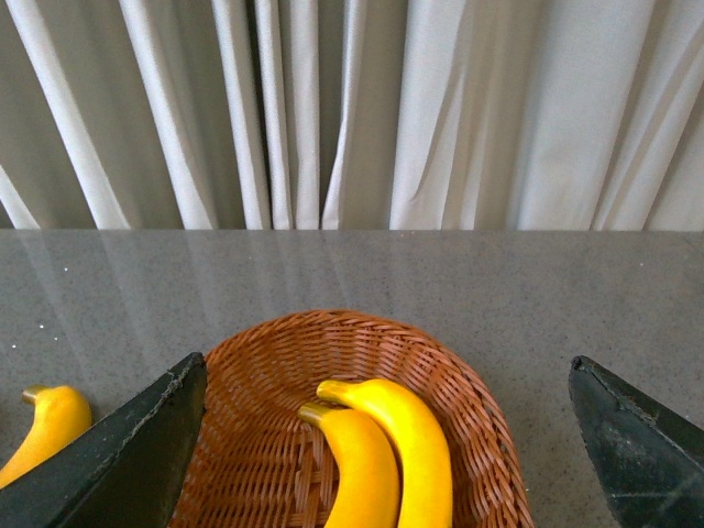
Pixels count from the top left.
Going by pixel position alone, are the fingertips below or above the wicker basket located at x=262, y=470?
above

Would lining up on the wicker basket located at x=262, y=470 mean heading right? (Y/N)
N

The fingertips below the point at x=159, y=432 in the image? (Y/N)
N

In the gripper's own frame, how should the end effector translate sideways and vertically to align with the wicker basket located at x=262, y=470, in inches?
left 2.9 in / down 8.5 in

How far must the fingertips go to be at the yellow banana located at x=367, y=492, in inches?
roughly 7.6 in

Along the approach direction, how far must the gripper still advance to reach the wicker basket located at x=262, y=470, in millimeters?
roughly 126 mm

